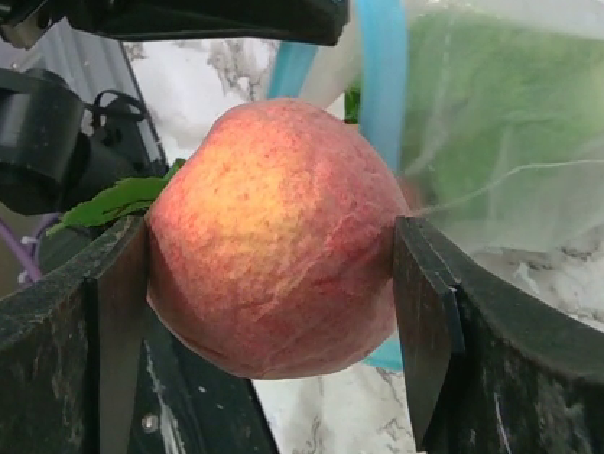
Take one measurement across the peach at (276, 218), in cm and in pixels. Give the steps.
Actual size ≈ 6.4 cm
Edges: (276, 100), (276, 378)
Apparent size = 378 − 100 = 278 px
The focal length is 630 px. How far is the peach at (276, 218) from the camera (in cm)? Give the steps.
Distance from the camera = focal length × actual size / apparent size = 630 × 6.4 / 278 = 14.5 cm
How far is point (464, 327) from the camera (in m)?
0.088
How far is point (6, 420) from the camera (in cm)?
6.8
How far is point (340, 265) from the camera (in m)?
0.135
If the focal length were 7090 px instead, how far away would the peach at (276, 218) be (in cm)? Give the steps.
Distance from the camera = focal length × actual size / apparent size = 7090 × 6.4 / 278 = 163.2 cm
